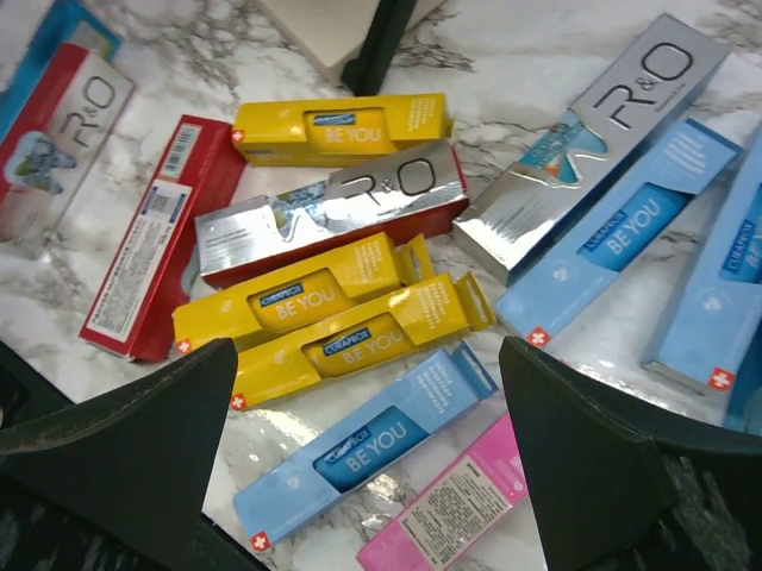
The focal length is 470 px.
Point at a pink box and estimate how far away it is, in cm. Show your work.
Location: (482, 484)
Edges: (429, 484), (479, 538)
Size in pixels = sqrt((479 - 429)^2 + (538 - 484)^2) = 74 px
True size ≈ 3.7 cm
Depth = focal length * true size / size in pixels = 470 * 3.7 / 74 = 23.5 cm
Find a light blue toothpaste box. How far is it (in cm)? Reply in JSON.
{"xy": [699, 344], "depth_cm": 24.2}
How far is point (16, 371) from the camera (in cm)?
38.9
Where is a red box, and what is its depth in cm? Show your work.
Location: (199, 169)
Edges: (119, 353), (223, 122)
Size in pixels = sqrt((223 - 119)^2 + (353 - 122)^2) = 253 px
True size ≈ 18.3 cm
Depth = focal length * true size / size in pixels = 470 * 18.3 / 253 = 34.0 cm
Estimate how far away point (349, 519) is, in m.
0.296
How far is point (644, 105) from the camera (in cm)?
27.4
